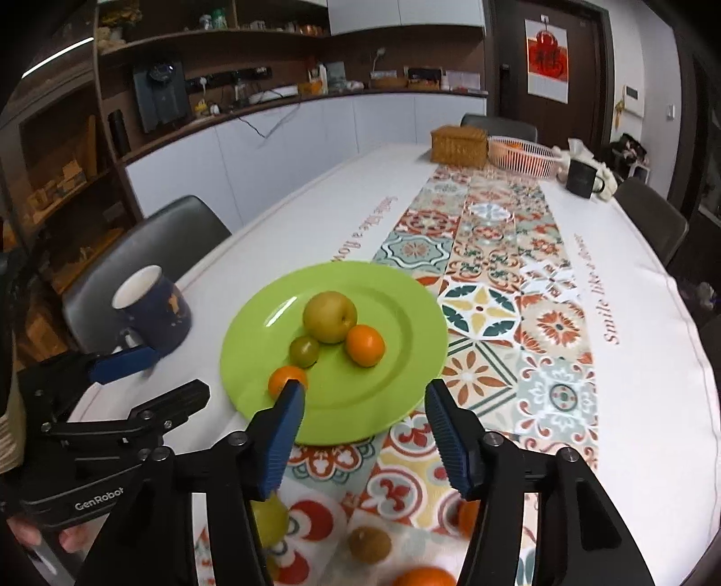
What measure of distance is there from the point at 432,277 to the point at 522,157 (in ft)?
1.96

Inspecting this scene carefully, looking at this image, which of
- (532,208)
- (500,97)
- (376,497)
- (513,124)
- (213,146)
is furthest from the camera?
(500,97)

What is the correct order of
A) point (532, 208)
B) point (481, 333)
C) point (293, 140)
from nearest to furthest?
point (481, 333), point (532, 208), point (293, 140)

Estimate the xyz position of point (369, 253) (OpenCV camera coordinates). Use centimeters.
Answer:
(0.7, -8.1, 38.5)

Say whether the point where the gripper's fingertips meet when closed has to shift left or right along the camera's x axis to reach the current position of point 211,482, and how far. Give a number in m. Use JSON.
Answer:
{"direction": "left", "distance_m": 0.042}

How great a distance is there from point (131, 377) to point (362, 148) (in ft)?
6.46

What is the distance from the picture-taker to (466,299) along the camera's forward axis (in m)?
0.30

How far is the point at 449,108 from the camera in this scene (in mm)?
1349

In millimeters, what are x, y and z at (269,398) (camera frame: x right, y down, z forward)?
(-81, 74, 219)

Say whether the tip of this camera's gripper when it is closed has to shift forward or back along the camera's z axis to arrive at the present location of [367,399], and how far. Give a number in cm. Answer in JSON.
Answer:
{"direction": "forward", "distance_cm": 8.6}

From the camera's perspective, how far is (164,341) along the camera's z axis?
26.5cm

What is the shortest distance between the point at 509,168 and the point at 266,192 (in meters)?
1.00

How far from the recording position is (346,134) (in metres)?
1.56

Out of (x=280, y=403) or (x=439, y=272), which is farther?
(x=439, y=272)

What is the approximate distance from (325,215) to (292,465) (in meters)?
0.43

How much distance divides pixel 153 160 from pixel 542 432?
3.595ft

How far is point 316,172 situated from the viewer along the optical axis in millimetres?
1408

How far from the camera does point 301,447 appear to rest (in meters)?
0.20

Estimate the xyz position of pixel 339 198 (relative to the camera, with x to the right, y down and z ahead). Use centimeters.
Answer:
(-5.2, -23.4, 54.8)

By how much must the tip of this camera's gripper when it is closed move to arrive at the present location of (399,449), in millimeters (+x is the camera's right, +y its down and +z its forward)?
(26, 69, 64)

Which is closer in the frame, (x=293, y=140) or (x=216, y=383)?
(x=216, y=383)

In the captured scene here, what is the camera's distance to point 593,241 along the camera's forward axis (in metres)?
0.38

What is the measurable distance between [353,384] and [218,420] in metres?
0.13

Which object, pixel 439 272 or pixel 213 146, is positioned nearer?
pixel 439 272

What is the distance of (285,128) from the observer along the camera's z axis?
1.09m

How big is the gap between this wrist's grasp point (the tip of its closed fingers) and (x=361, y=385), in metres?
0.10

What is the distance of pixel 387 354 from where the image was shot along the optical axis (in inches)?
9.89
